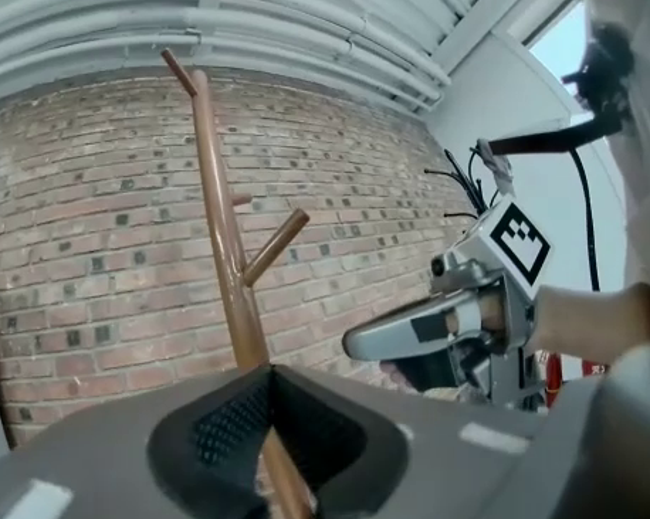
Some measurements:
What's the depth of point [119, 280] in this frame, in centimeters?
35.4cm.
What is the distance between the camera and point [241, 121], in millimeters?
713mm.
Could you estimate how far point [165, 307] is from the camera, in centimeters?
39.8cm.
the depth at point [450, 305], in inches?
5.8in.
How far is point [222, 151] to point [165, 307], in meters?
0.537m.
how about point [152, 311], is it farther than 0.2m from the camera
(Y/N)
Y.
